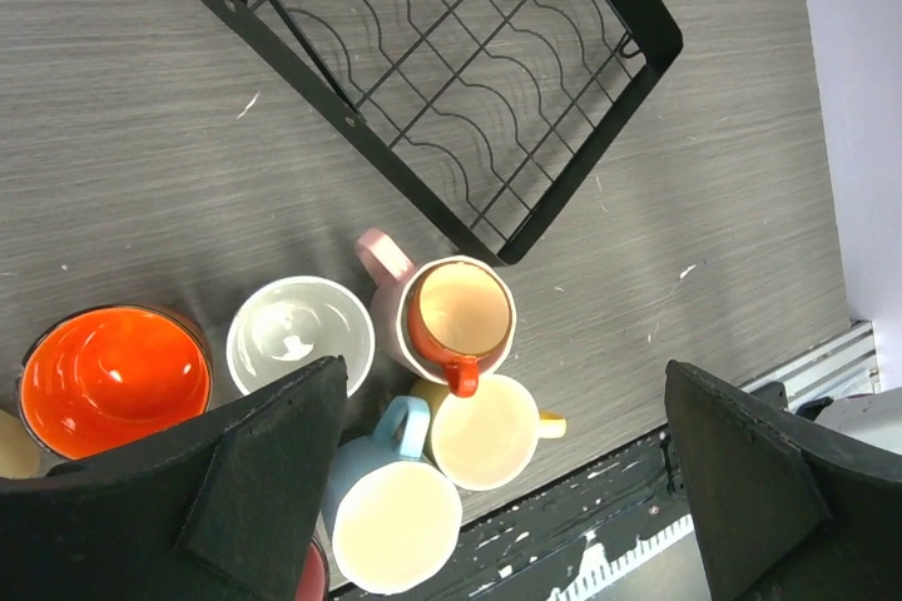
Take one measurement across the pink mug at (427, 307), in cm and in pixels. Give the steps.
Physical span ≈ 7.4 cm
Endpoints: (400, 362), (453, 257)
Span in pixels = √((453 − 400)² + (362 − 257)²) = 118 px
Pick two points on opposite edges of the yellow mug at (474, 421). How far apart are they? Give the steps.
Physical span ≈ 7.9 cm
Endpoints: (433, 459), (519, 383)
Span in pixels = √((519 − 433)² + (459 − 383)²) = 115 px
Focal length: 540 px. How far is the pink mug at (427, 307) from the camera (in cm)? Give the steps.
Distance from the camera = focal length × physical span ÷ span in pixels = 540 × 7.4 ÷ 118 = 33.9 cm
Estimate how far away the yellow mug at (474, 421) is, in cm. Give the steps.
Distance from the camera = focal length × physical span ÷ span in pixels = 540 × 7.9 ÷ 115 = 37.1 cm
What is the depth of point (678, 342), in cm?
59.4
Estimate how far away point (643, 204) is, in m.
0.563
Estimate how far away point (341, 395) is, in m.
0.145
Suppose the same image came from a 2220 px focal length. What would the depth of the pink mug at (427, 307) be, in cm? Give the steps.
Distance from the camera = focal length × physical span ÷ span in pixels = 2220 × 7.4 ÷ 118 = 139.2 cm
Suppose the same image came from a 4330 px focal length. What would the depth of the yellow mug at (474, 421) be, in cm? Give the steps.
Distance from the camera = focal length × physical span ÷ span in pixels = 4330 × 7.9 ÷ 115 = 297.5 cm
